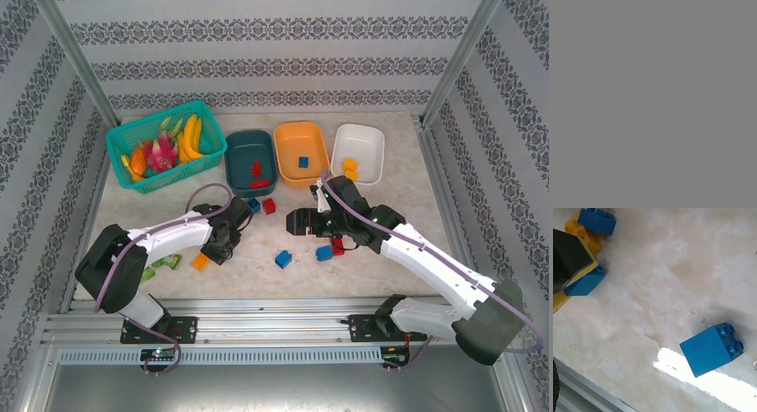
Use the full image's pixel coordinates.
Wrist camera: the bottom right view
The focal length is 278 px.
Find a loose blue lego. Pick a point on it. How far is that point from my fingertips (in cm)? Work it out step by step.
Where the fingertips would meet: pixel (661, 373), depth ≈ 9.3 cm
Loose blue lego: pixel (710, 348), depth ≈ 23.1 cm
Forward = object depth - fingertip depth = 23.1 - 9.3 = 13.8 cm
Right of the fingertips ≈ 4.2 cm
Down from the fingertips ≈ 3.1 cm
Total distance = √(forward² + right² + down²) = √(13.8² + 4.2² + 3.1²) = 14.8 cm
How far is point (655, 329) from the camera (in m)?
0.298
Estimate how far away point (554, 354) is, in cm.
38.2
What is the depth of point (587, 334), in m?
0.351
